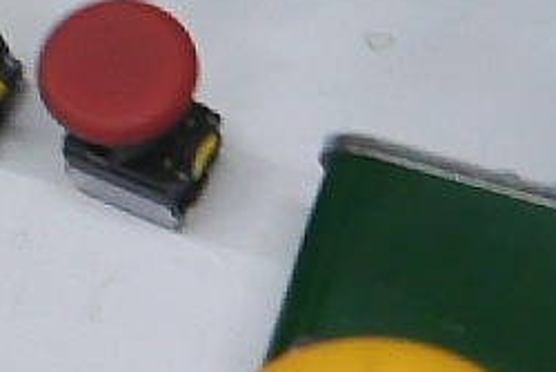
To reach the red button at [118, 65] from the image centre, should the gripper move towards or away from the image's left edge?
towards
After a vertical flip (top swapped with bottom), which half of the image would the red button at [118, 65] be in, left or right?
left
